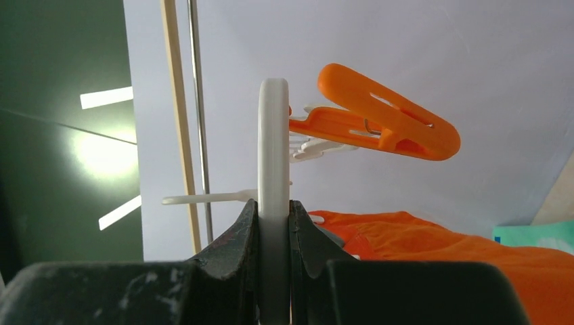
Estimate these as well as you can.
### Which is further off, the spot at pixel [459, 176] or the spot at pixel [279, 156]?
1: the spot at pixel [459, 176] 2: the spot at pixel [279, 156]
1

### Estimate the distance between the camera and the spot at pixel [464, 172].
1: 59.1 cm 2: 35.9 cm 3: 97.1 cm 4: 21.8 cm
1

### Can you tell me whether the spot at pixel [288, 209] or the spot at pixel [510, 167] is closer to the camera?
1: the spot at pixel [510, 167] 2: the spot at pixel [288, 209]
2

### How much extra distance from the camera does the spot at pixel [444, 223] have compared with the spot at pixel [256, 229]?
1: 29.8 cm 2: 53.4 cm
2

